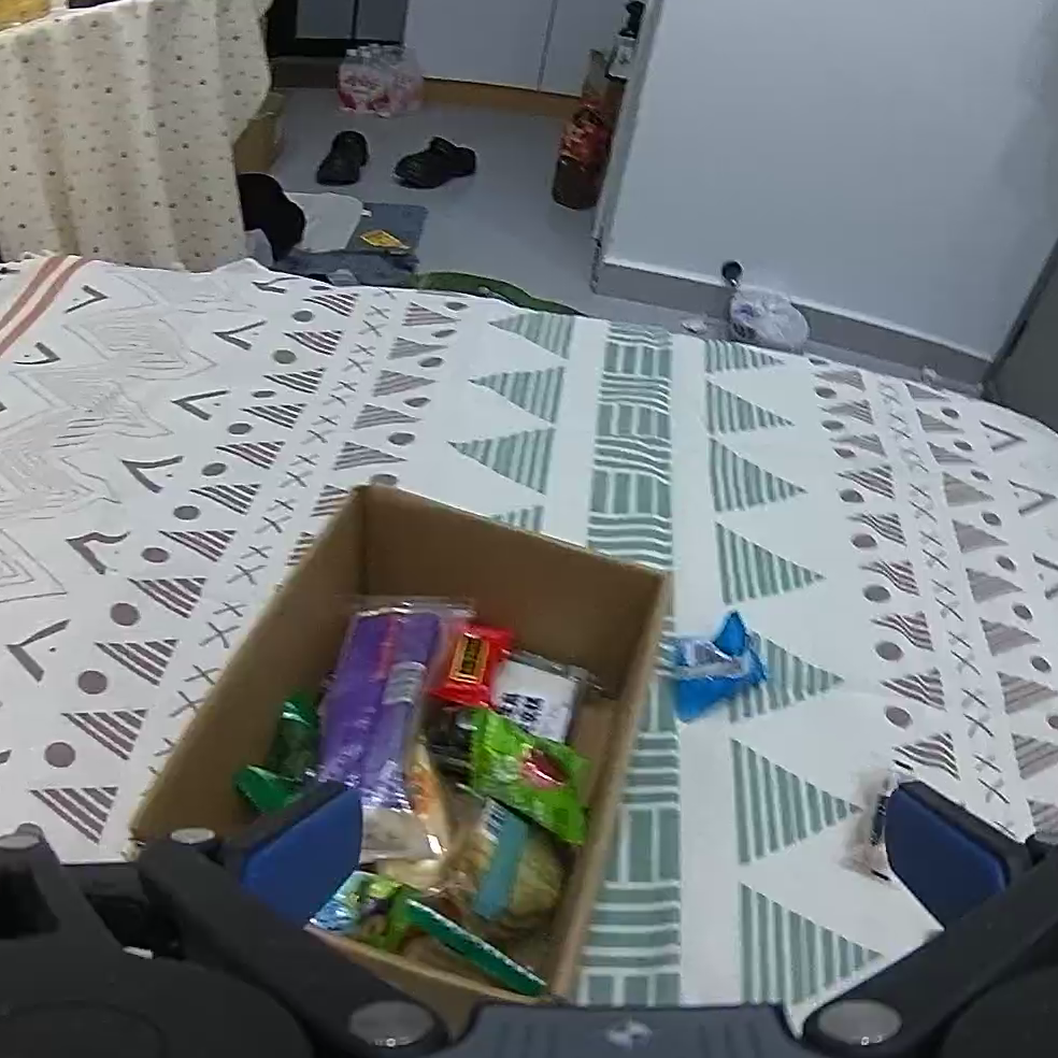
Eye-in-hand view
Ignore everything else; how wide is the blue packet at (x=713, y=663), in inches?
1.5 in

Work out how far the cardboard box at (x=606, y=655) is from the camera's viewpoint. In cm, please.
39.1 cm

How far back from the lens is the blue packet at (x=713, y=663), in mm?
419 mm

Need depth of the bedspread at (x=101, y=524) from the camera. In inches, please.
16.7 in

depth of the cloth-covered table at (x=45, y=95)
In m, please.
0.541 m

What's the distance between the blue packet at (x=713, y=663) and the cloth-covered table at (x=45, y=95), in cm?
86.6 cm

